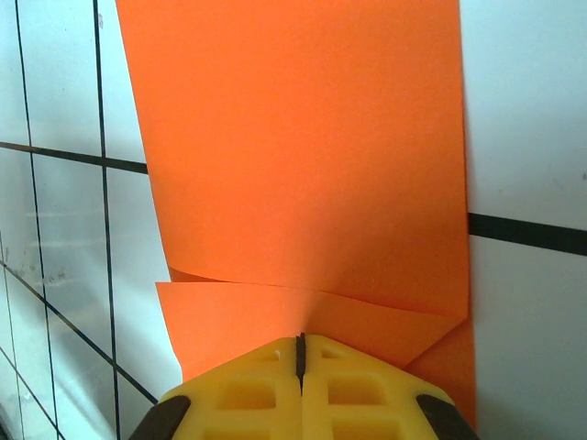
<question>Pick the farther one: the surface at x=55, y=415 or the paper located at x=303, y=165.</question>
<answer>the surface at x=55, y=415</answer>
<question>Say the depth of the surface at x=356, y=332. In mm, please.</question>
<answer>85 mm</answer>
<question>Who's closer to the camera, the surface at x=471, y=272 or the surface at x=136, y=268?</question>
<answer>the surface at x=471, y=272</answer>
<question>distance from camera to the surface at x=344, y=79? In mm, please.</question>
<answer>78 mm</answer>
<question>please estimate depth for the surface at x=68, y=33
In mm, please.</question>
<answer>164 mm</answer>
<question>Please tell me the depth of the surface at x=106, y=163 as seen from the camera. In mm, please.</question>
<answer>156 mm</answer>
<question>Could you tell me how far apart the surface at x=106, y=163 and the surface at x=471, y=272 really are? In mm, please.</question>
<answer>149 mm</answer>
